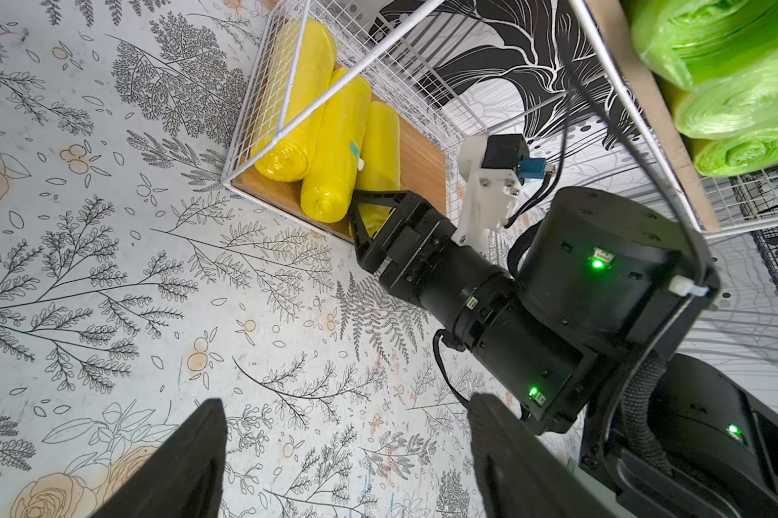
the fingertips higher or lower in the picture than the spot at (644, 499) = higher
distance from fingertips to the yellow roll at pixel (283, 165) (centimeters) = 20.6
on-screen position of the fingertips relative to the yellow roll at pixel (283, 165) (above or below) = below
